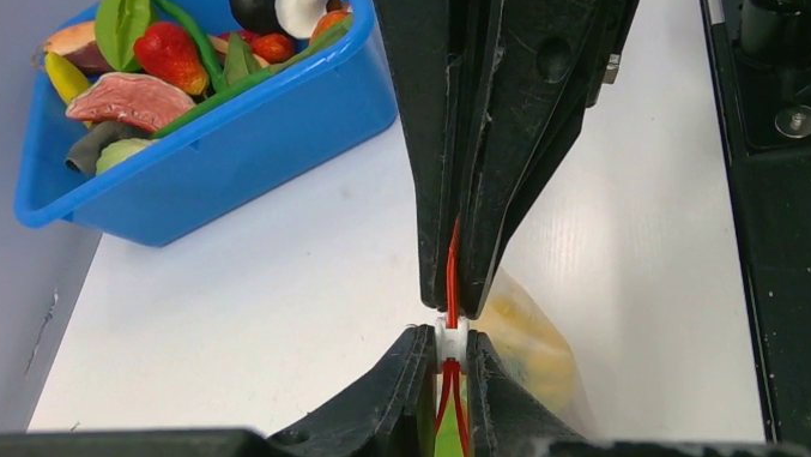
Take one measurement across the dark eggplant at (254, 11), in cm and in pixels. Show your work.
Actual span ≈ 5.1 cm
Edge pixels: (231, 11), (274, 11)
Span in pixels = 274 − 231 = 43 px
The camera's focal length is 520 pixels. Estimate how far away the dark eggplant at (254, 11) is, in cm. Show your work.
Distance from the camera = focal length × actual span ÷ span in pixels = 520 × 5.1 ÷ 43 = 61.7 cm
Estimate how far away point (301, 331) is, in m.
0.48
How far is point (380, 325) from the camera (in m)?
0.45
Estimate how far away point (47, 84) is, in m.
0.57
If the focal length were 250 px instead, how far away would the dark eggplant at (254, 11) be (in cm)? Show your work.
Distance from the camera = focal length × actual span ÷ span in pixels = 250 × 5.1 ÷ 43 = 29.7 cm
